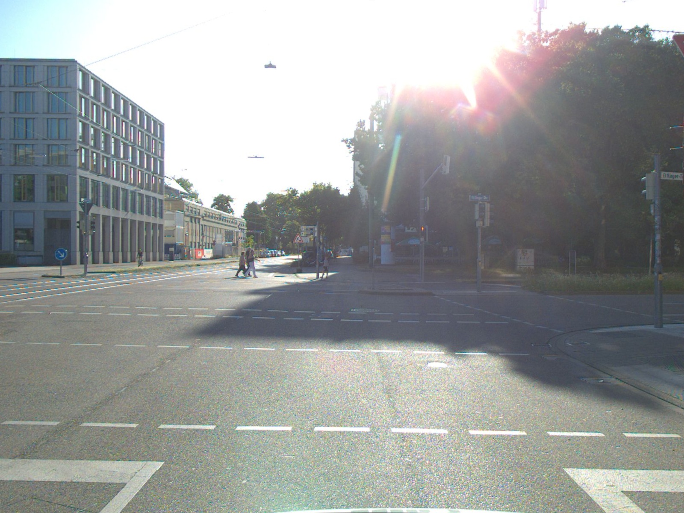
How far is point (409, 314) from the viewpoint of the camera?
58.2 ft

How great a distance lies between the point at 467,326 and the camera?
15.3m

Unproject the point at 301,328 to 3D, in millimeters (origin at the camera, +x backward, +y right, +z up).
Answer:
(-14519, -843, -1430)

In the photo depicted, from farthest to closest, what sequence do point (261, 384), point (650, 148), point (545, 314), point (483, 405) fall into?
point (650, 148), point (545, 314), point (261, 384), point (483, 405)

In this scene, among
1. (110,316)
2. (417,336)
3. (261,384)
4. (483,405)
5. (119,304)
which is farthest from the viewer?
(119,304)

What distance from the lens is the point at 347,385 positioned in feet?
27.2

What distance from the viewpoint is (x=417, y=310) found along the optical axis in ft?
61.9

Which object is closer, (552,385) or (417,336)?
(552,385)

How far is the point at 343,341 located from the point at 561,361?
152 inches

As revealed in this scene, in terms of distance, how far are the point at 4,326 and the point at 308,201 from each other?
64204 mm

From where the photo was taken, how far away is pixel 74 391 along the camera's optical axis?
7.69 metres

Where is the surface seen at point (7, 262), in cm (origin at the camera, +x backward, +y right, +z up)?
(-7394, -3510, -57)

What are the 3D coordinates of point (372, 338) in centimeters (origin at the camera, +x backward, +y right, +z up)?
(-1286, 58, -146)

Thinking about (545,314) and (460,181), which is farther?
(460,181)

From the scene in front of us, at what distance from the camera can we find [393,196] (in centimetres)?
4968

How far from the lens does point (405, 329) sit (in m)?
14.5

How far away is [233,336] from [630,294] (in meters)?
15.9

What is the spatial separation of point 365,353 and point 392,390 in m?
2.93

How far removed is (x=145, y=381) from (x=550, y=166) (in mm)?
37348

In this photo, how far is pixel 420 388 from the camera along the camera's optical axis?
8.26 meters

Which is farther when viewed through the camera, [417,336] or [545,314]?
[545,314]

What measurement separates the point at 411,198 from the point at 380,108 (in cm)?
761

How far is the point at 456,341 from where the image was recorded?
12736 millimetres
